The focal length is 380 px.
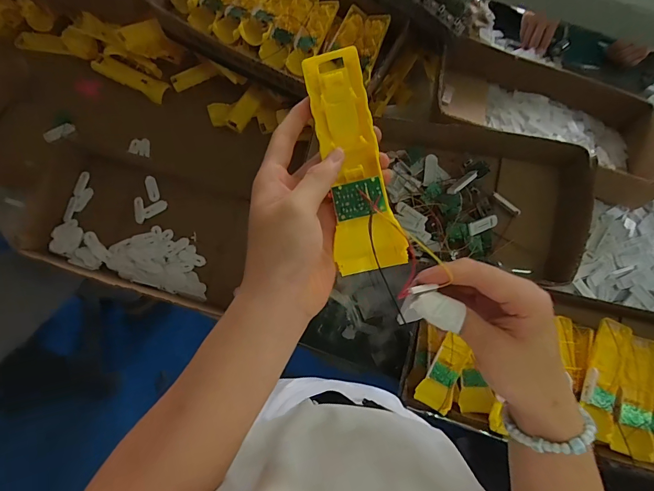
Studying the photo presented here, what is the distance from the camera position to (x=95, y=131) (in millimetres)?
768

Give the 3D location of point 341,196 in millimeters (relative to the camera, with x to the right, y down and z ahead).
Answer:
(11, -35, 271)

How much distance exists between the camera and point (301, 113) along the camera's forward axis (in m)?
0.28

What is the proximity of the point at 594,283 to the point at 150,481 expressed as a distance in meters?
0.72

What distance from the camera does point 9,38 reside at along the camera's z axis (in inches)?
33.19

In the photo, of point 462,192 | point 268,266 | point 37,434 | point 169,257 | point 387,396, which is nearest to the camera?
point 268,266

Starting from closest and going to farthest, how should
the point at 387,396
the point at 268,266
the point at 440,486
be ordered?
the point at 268,266, the point at 440,486, the point at 387,396

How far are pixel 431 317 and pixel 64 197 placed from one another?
0.73 meters

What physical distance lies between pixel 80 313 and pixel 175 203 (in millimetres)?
813

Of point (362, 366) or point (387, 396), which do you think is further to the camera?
point (362, 366)

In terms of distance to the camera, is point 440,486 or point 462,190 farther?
point 462,190

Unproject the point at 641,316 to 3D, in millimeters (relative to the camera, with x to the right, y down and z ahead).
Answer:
(469, 105, 569)

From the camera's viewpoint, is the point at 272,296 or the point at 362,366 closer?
the point at 272,296

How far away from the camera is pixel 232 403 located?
0.25 meters

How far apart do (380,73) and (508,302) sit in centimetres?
50.6

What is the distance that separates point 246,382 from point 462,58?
2.483ft

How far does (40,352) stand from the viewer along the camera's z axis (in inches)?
47.33

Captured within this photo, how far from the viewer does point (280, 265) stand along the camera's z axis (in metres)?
0.23

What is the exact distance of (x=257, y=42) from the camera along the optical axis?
689mm

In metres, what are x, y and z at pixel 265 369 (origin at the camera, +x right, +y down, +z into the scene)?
(-0.041, 0.083, 0.255)

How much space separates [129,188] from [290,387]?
485 mm

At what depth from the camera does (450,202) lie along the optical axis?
0.62 meters

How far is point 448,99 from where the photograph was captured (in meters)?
0.71
